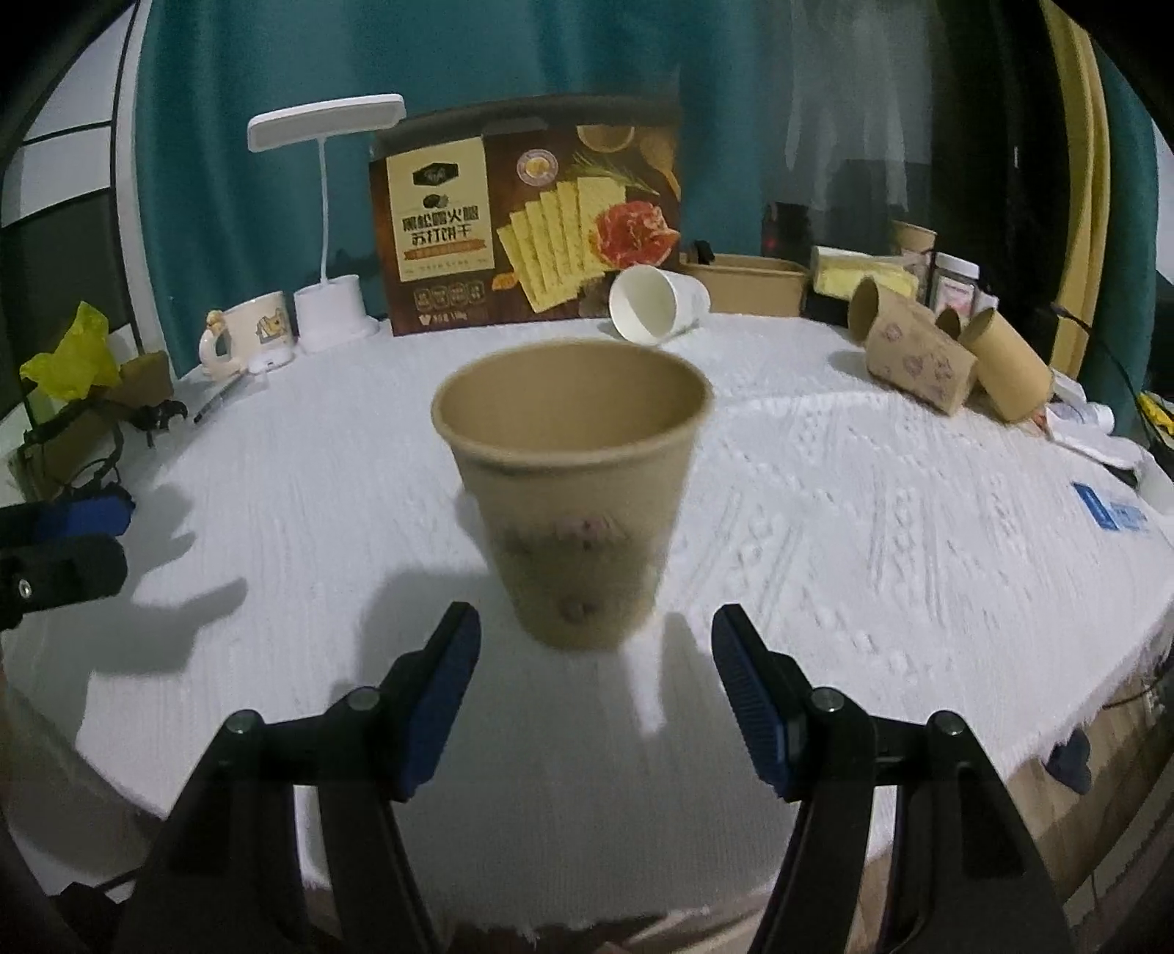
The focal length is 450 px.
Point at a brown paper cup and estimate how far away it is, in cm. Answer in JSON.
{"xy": [577, 492], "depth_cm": 9.4}
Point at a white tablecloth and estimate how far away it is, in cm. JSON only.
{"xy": [844, 514], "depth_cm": 19.2}
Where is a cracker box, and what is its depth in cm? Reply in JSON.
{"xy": [529, 220], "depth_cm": 39.7}
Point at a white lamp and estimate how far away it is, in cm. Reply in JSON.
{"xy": [331, 293], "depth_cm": 45.1}
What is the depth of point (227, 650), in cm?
13.4
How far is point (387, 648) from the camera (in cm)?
14.5
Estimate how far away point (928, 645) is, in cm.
12.9
